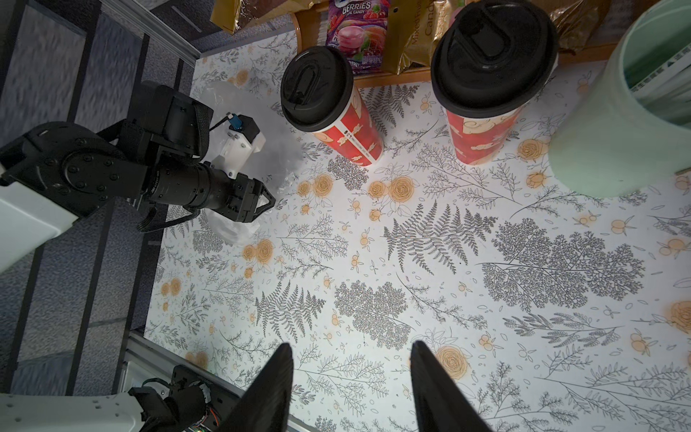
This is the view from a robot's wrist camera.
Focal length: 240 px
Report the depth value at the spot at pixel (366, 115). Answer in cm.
31.6 centimetres

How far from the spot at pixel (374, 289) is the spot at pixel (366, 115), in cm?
24.0 centimetres

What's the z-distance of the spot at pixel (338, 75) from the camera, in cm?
24.6 centimetres

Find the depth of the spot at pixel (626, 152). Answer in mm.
198 millimetres

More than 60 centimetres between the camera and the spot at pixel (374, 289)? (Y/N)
N

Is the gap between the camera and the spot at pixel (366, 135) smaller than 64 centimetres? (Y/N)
Y

